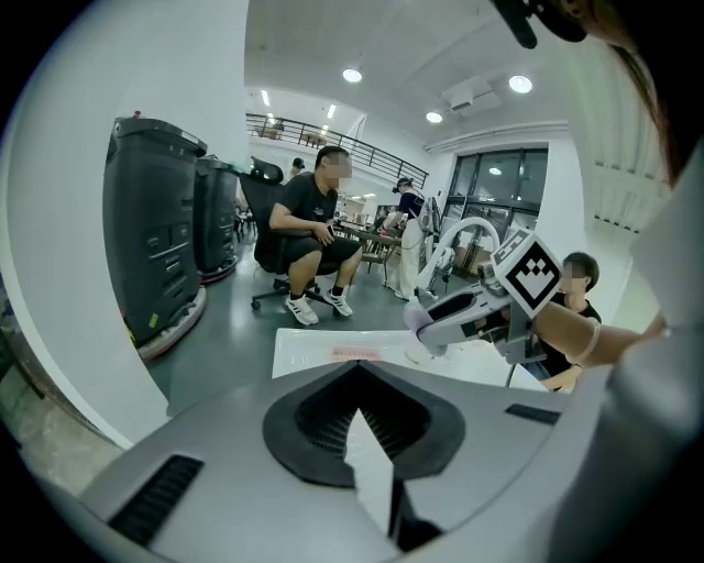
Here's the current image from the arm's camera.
Is the surface at (393, 283) nearer the camera than the bar at pixel (416, 315), or is it the reverse?
Answer: the bar at pixel (416, 315)
Identify whichever of the surface at (221, 245) and the surface at (246, 258) lies farther from the camera.
Answer: the surface at (246, 258)
Which is nearest the camera out of the surface at (283, 152) and the surface at (444, 238)?
Answer: the surface at (444, 238)
